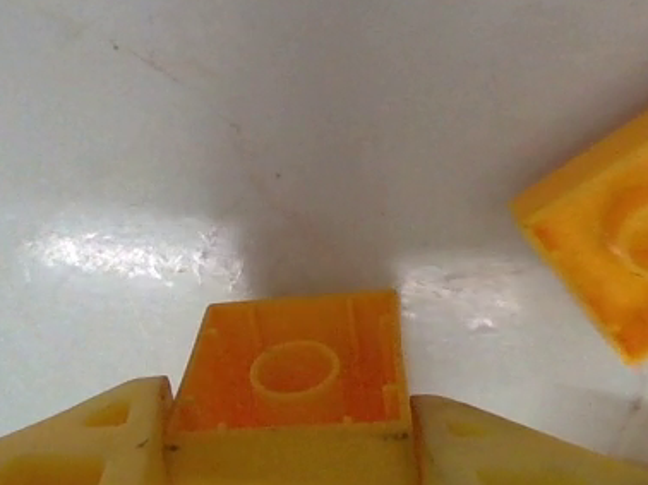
What's the distance from my viewpoint to the spot at (35, 295), in centimeters? A rough figure will do. Number only.
13

How long would a straight line from the spot at (347, 343) to the spot at (306, 88) be, in centimeters? A rough figure will do. Number only.
4

depth from camera for the spot at (347, 343)
(Unit: centimeters) A rough figure will do. Number only.
10

Which is the more faraway one, the spot at (426, 38) or the spot at (429, 329)?
spot at (429, 329)

Compute the depth of the spot at (494, 191) in camera coordinates. (Unit: centimeters) A rough figure will do. Number only.
11

